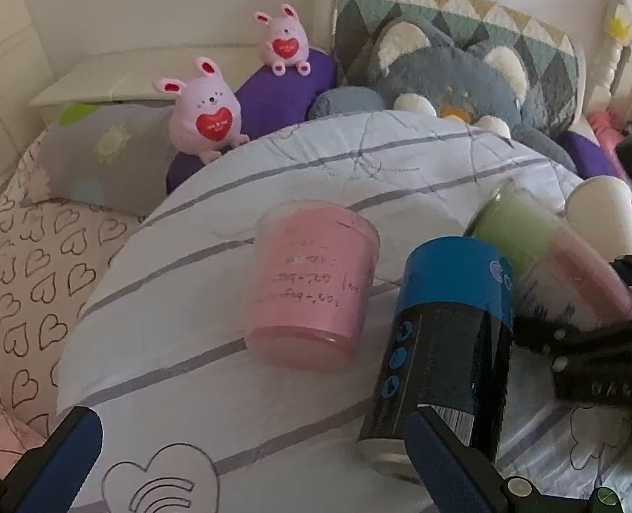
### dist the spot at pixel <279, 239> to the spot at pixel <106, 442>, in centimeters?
14.1 cm

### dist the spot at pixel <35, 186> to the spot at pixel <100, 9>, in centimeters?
83.6 cm

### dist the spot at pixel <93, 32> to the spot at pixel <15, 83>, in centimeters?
45.6 cm

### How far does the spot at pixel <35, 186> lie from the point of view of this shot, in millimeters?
863 mm

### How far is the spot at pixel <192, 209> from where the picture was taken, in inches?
10.2 in

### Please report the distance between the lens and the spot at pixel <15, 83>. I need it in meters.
1.122 m

